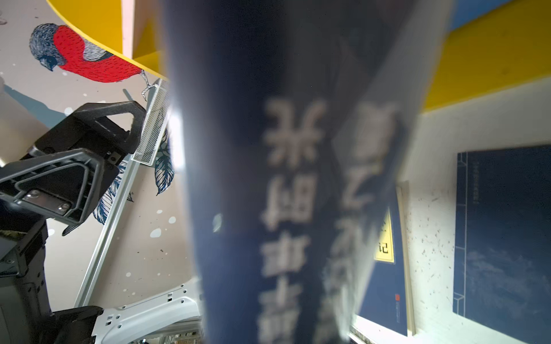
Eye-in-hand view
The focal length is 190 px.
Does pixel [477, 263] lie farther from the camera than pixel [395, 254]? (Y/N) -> N
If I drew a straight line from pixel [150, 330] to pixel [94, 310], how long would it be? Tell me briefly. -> Approximately 11.7cm.
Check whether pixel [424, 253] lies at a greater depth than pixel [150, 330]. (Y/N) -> N
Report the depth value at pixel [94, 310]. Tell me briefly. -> Maybe 37.9cm.
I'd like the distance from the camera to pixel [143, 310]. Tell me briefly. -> About 37.8cm from the camera.
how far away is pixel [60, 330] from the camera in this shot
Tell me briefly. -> Roughly 34.7cm from the viewpoint.
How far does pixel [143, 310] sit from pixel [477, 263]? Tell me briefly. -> About 53.8cm.
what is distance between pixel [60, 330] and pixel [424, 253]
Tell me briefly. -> I get 61.8cm.
